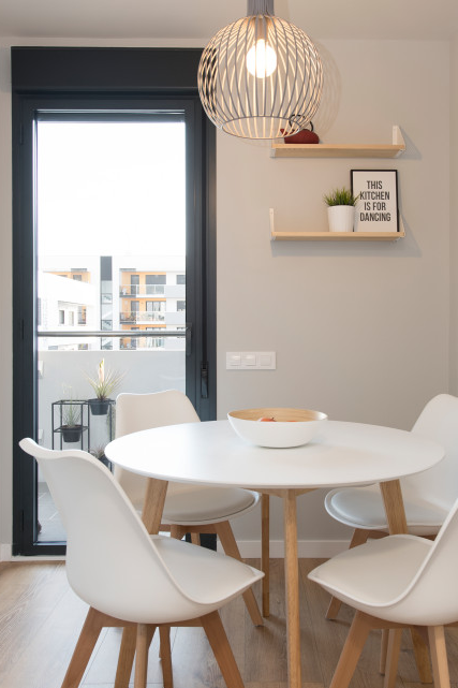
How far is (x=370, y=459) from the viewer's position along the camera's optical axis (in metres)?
1.78

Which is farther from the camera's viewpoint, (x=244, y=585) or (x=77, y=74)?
(x=77, y=74)

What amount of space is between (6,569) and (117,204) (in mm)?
1879

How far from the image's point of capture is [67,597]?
2.78m

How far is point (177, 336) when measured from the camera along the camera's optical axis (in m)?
3.30

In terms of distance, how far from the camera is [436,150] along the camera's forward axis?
3.14 metres

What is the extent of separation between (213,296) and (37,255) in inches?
36.5

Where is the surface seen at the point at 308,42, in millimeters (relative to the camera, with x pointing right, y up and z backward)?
(250, 944, -2002)

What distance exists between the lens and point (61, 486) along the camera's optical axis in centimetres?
154

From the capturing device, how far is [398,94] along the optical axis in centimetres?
315

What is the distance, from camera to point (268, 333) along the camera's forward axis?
10.5 feet

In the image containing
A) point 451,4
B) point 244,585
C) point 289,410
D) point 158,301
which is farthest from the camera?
point 158,301

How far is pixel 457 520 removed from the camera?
4.55 feet

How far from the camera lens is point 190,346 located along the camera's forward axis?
10.8 ft

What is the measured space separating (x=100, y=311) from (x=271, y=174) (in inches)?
43.6

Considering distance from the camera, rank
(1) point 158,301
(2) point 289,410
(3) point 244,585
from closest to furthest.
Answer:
(3) point 244,585, (2) point 289,410, (1) point 158,301

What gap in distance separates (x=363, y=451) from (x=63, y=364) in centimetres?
190

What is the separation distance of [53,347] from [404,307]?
70.4 inches

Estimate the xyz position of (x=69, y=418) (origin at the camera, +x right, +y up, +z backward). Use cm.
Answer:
(-81, -38, -333)

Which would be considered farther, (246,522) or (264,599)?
(246,522)

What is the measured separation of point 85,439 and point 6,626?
1.02 meters

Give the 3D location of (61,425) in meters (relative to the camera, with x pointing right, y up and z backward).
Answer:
(-0.85, -0.42, -3.34)

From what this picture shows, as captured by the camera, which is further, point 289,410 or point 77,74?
point 77,74
